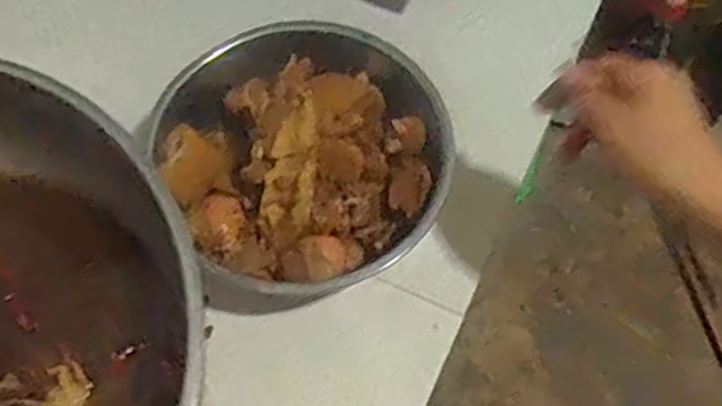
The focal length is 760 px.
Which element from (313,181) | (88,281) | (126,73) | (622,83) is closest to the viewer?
(622,83)

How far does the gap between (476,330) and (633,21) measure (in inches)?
25.71

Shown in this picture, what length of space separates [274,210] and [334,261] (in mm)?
56

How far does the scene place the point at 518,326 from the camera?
141.5 centimetres

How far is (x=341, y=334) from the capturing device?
0.569 meters

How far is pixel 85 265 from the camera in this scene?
489 millimetres

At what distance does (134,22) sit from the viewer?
2.205 ft

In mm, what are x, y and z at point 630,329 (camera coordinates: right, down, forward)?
(477, 223, 1334)

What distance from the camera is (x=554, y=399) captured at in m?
1.377

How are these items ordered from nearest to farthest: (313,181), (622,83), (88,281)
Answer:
(622,83) → (88,281) → (313,181)

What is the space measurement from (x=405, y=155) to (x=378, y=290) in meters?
0.106

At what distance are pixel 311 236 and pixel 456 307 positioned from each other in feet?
0.420

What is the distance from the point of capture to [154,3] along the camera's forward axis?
2.243ft

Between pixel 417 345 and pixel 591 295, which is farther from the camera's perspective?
pixel 591 295

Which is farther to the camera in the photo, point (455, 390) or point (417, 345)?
point (455, 390)

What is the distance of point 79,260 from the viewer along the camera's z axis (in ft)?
1.609

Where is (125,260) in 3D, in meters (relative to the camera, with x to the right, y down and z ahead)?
(-0.152, 0.037, 0.492)

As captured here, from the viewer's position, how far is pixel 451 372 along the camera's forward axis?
1.295 meters

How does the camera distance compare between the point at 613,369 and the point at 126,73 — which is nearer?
the point at 126,73

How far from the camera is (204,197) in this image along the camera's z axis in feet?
1.835

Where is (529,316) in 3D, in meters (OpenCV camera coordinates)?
(0.314, 0.212, 1.414)

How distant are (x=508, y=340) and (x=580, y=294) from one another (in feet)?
0.513

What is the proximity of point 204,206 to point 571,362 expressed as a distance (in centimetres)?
100.4
